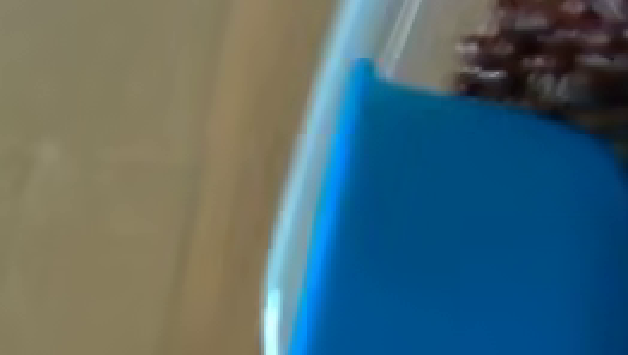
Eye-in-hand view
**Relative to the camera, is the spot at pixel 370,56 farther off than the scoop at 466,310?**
yes

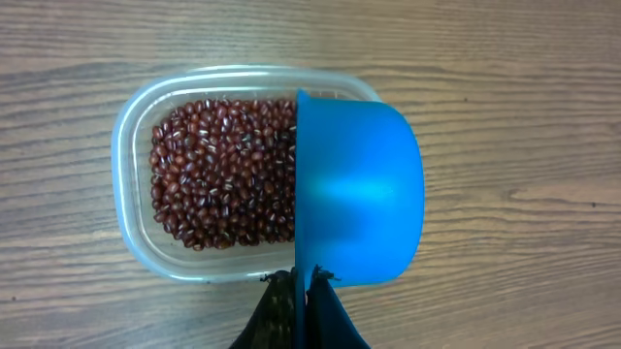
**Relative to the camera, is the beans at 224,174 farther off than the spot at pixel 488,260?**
no

